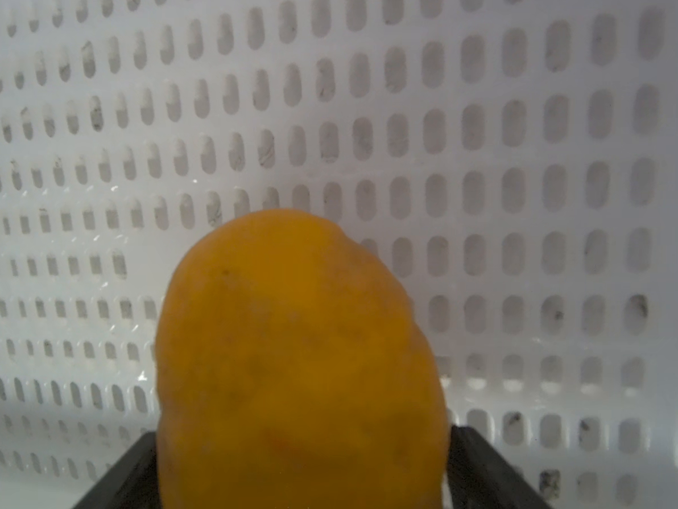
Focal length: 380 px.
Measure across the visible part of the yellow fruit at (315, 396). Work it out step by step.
True size ~ 5.4 cm
Edges: (158, 396), (442, 396)
Apparent size = 442 - 158 = 284 px
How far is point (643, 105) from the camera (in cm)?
9.4
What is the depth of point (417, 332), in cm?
7.6
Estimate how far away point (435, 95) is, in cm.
10.4
